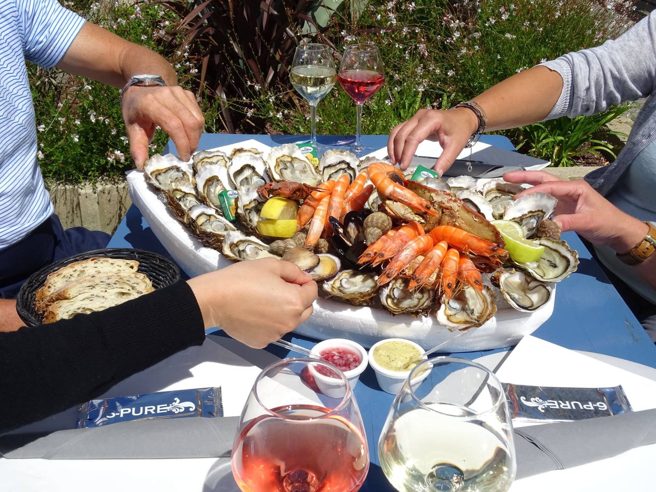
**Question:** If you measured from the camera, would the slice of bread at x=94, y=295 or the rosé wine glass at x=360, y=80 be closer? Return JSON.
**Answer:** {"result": "slice of bread"}

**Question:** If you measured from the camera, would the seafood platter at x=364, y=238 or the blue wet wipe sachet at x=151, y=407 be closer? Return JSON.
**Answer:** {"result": "blue wet wipe sachet"}

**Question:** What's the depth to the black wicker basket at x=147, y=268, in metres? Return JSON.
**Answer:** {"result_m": 0.888}

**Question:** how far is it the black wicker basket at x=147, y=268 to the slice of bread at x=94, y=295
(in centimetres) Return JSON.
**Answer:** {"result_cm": 7.2}

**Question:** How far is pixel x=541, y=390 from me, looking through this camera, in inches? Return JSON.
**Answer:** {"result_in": 30.6}

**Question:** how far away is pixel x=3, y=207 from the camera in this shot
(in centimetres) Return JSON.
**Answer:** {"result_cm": 105.6}

